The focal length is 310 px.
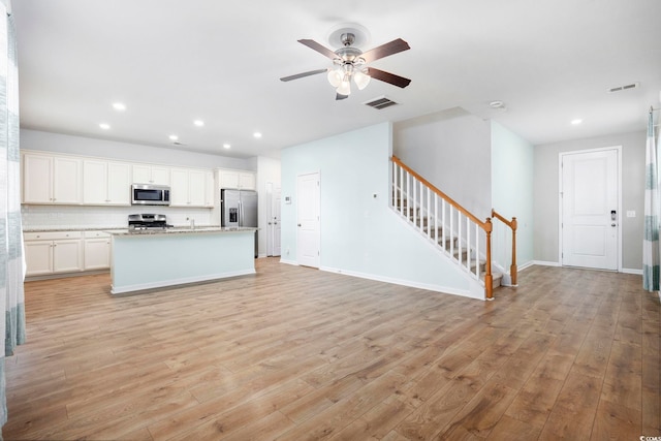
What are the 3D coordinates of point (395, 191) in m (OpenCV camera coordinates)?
(1.17, -0.52, 5.61)

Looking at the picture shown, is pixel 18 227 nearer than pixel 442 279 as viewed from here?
Yes

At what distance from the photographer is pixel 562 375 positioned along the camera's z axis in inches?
90.4

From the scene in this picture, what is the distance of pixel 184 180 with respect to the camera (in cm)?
768

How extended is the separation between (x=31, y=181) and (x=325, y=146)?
5.61 meters

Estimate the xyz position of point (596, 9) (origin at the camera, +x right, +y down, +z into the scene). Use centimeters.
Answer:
(210, -166, 244)

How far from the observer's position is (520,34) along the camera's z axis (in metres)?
2.80

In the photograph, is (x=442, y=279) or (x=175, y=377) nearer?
(x=175, y=377)

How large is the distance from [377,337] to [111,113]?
528cm

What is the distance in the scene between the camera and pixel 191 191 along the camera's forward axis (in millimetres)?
7805

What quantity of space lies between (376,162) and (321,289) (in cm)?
251

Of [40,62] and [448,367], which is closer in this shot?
[448,367]

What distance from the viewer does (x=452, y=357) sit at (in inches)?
101

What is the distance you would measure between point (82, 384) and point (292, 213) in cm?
557

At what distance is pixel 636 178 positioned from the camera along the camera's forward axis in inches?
237

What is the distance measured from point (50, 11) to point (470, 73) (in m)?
4.04

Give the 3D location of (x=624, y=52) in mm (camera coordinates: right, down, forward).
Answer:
(2912, -1668, 3068)

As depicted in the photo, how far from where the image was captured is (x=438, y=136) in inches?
235

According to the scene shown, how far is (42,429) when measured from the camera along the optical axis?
171 cm

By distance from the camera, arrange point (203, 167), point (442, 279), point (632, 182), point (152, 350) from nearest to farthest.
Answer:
point (152, 350), point (442, 279), point (632, 182), point (203, 167)

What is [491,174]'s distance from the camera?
207 inches

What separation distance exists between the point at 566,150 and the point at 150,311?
27.7 ft

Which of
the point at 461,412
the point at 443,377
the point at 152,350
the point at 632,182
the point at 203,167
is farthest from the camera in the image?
the point at 203,167
